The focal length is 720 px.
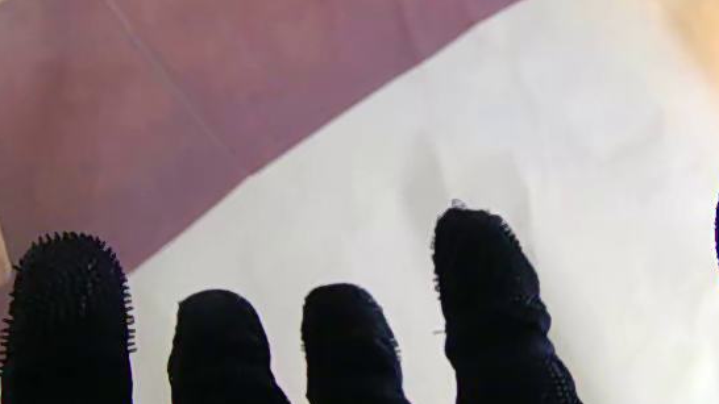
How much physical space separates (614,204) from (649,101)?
0.519 ft

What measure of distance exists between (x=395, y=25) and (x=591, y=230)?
15.05 inches

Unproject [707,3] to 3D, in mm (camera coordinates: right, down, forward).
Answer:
(519, -297, 1015)

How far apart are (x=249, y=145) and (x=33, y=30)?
225 millimetres

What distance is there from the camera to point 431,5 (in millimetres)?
848

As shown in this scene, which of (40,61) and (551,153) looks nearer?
(40,61)

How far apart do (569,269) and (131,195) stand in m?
0.547

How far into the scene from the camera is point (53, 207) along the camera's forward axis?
726 mm

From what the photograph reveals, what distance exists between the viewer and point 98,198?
29.19 inches

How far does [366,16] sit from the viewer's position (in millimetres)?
826

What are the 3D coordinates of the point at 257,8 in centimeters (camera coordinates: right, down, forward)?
(-10.4, -20.4, 78.3)

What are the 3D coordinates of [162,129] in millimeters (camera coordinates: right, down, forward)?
(-195, -73, 761)

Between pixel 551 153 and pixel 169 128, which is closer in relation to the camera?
pixel 169 128

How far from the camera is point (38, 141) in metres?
0.717

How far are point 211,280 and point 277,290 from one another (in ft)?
0.237

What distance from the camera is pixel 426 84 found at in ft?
2.843

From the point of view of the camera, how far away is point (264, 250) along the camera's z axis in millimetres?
808

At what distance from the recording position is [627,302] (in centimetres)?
96.7

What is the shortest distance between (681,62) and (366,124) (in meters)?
0.492

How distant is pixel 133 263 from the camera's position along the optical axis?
2.487 ft
